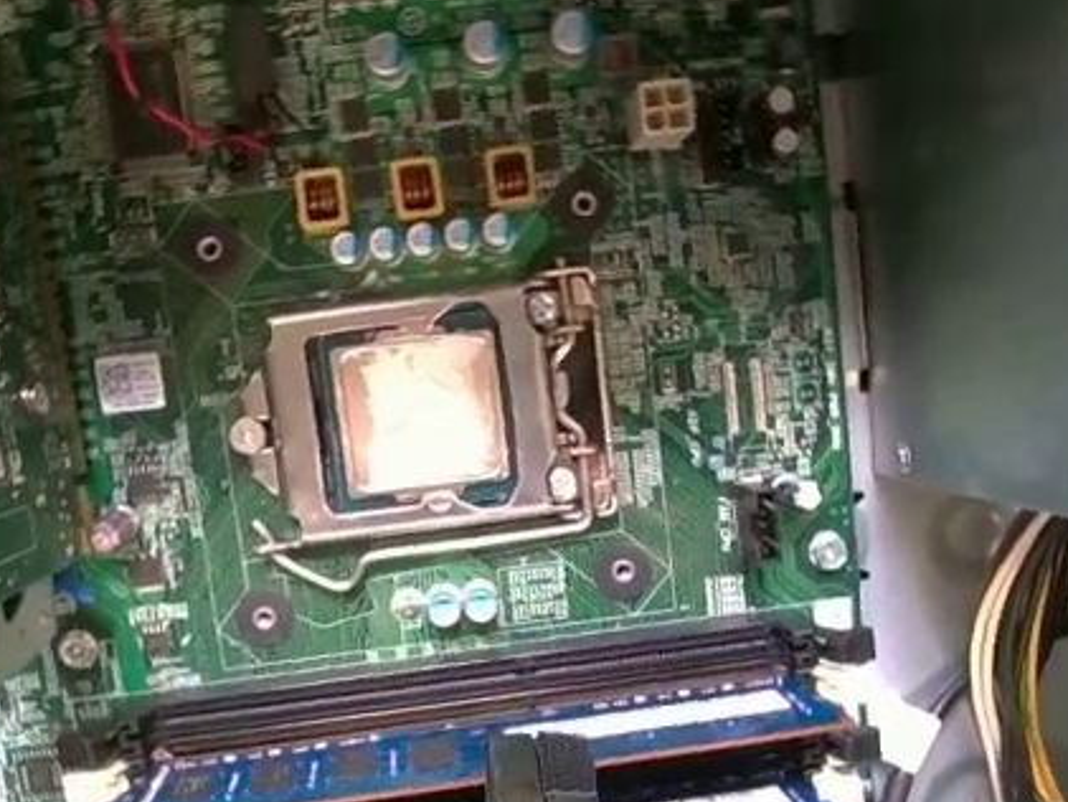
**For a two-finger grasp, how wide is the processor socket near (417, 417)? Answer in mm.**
It measures about 46 millimetres.

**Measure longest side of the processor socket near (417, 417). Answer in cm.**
7.4 centimetres.

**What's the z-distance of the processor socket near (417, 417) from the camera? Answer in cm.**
I'd say 19.9 centimetres.

